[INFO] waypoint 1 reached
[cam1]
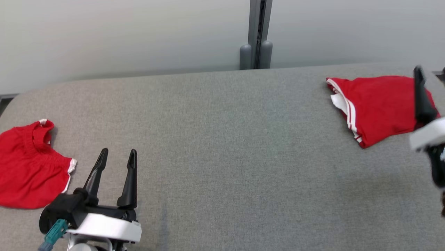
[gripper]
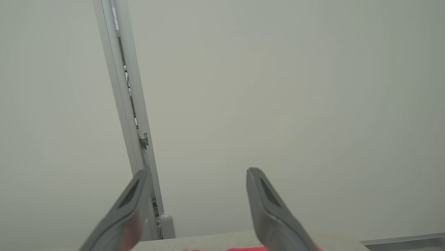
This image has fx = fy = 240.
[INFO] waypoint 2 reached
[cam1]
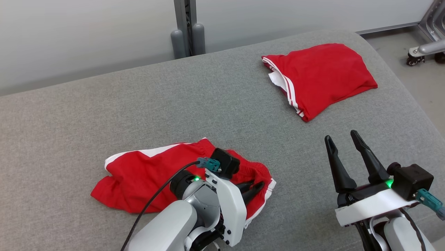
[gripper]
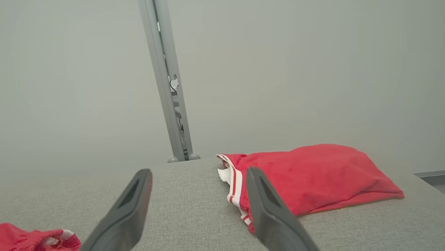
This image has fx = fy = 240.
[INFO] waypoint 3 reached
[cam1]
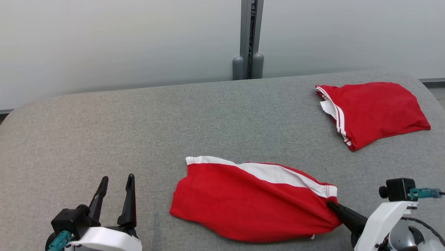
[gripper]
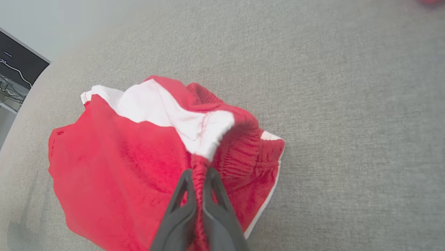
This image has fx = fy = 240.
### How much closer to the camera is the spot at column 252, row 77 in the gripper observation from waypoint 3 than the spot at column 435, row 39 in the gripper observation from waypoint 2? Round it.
0.50 m

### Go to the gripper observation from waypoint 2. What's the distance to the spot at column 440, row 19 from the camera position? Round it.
~0.69 m

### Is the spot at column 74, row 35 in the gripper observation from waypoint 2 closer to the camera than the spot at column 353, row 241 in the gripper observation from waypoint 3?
No

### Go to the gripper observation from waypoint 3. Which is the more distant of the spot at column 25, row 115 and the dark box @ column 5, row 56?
The dark box @ column 5, row 56

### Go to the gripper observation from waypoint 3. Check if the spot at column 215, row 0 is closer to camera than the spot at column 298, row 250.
No

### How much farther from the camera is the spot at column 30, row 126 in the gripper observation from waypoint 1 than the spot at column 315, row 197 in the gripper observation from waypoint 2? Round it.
0.28 m

